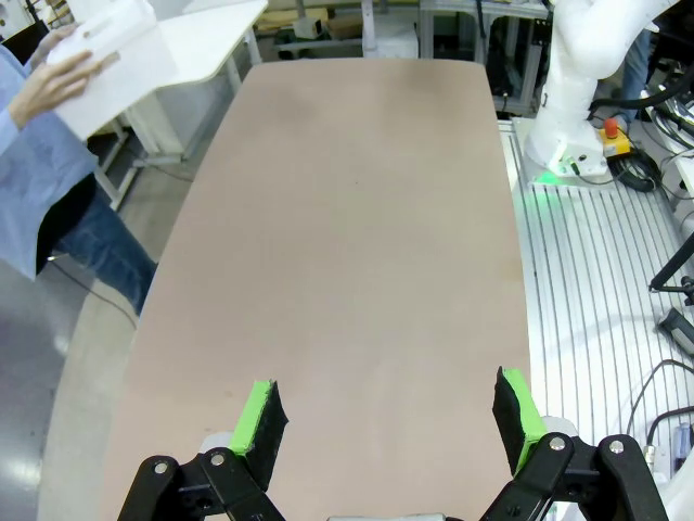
Query: dist the spot at pixel x=321, y=84 to the spot at pixel x=239, y=228 (inches)? Tell me briefly.
Result: approx 17.4 inches
Query: Is the spot at pixel x=239, y=228 or is the spot at pixel x=321, y=84 the farther one from the camera? Tell me briefly.
Result: the spot at pixel x=321, y=84
Query: Estimate, in the real 3D scene, the distance from the spot at pixel x=600, y=230 to the spot at pixel x=679, y=354. In inches, please. Tell me briefly.
Result: Somewhere around 12.8 inches.
Query: Check whether the distance from the camera to the spot at pixel x=478, y=217 is below 40 inches. True or false?
Result: True
